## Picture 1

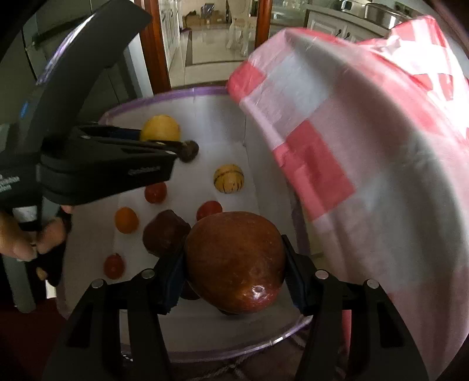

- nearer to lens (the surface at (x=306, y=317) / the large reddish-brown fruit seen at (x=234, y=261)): large reddish-brown fruit seen at (x=234, y=261)
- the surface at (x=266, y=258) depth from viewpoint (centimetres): 8.5
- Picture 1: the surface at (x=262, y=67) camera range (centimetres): 13.0
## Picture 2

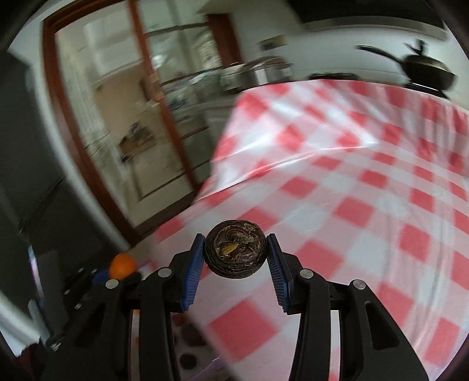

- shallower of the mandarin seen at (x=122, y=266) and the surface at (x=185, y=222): mandarin seen at (x=122, y=266)
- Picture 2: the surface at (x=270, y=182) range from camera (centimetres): 35.0
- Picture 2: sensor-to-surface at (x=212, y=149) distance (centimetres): 165.3
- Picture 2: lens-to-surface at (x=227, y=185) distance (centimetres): 35.9
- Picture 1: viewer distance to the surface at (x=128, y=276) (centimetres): 21.2
